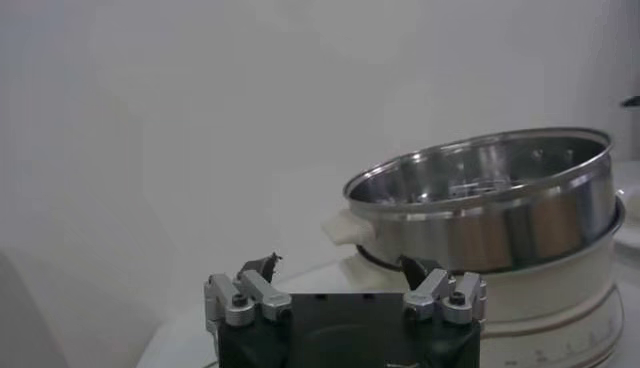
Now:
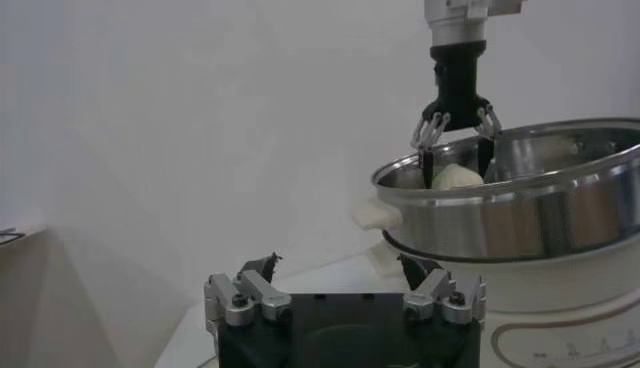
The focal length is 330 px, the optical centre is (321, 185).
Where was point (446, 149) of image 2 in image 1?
[416, 157]
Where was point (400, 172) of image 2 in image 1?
[371, 183]
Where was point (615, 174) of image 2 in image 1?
[575, 186]
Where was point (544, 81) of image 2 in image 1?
[505, 87]
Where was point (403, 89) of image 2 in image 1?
[372, 96]
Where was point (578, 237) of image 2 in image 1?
[543, 248]
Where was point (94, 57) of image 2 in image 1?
[44, 64]
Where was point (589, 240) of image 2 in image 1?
[553, 250]
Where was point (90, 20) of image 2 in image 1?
[37, 24]
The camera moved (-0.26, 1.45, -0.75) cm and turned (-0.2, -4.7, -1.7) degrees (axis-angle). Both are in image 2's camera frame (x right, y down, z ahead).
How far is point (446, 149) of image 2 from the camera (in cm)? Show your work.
Same point in image 1: (416, 157)
Lens distortion: small
Without the rotation = (416, 157) rotated by (0.2, 4.7, 1.7) degrees = (447, 158)
Shift in y = 158 - 149 = 9 px, too small to triangulate
Depth: about 51.1 cm
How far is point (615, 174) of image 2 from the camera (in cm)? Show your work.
Same point in image 1: (575, 186)
Lens distortion: small
Without the rotation = (575, 186) rotated by (0.2, 4.7, 1.7) degrees = (621, 193)
Shift in y = 193 - 174 = 19 px
Pixels from centre = 193 - 185 = 8 px
Depth = (focal length * move down - pixels from centre * move ahead) / shift = (330 * 1.45 - 8 * (-0.75)) / 19 = (478.5 - (-6)) / 19 = 484.5 / 19 = 25.5 cm
